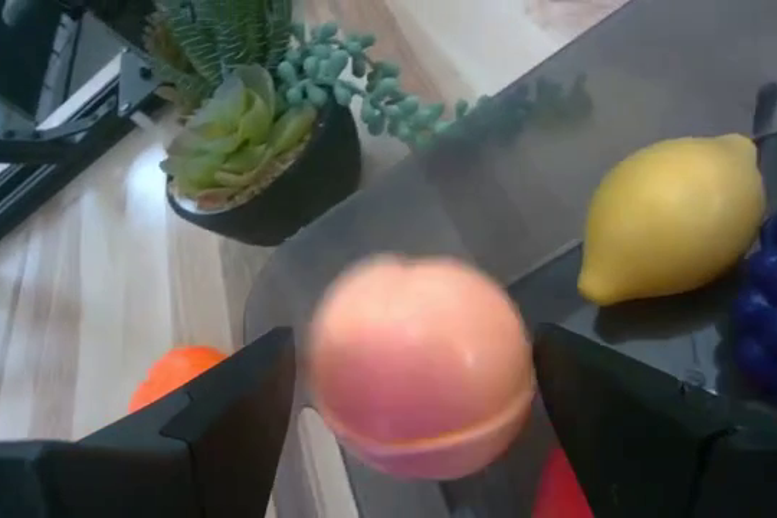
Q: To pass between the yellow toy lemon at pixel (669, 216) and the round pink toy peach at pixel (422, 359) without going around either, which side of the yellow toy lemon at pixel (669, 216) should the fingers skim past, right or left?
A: left
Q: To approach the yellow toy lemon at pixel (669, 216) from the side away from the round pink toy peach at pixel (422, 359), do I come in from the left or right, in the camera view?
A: right
